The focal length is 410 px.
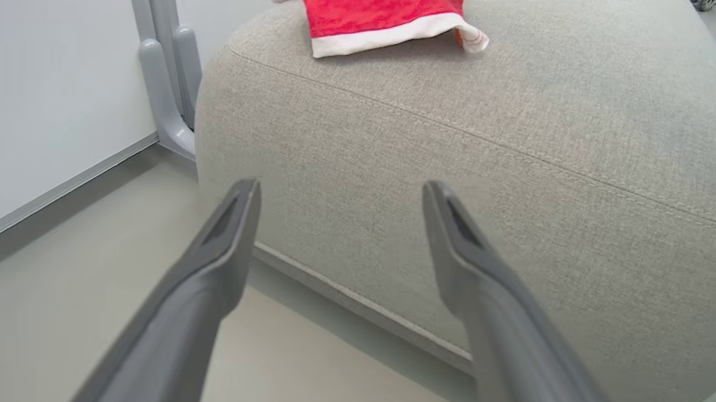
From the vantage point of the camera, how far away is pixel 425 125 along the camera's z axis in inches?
12.90

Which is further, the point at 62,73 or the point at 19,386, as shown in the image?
the point at 62,73

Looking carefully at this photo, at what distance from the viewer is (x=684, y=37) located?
456 millimetres

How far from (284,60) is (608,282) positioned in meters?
0.320

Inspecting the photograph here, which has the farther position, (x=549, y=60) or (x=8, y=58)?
(x=8, y=58)

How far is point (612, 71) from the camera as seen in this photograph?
1.177 ft

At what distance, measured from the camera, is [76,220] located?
1.970 ft

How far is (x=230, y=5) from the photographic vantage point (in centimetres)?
70.5

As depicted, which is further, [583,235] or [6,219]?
[6,219]

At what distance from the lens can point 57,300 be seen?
50.3 centimetres

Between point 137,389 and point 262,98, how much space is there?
0.343 m

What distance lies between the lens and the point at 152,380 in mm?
58

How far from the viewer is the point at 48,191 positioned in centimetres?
54.2

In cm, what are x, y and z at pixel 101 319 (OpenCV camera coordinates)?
(-32.3, 15.0, 49.5)

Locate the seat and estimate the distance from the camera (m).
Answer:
(504, 160), 0.311 m

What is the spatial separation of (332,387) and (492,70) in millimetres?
383

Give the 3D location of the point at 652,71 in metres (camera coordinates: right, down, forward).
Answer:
(0.267, -0.118, 0.370)

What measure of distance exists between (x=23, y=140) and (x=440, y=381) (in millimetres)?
605
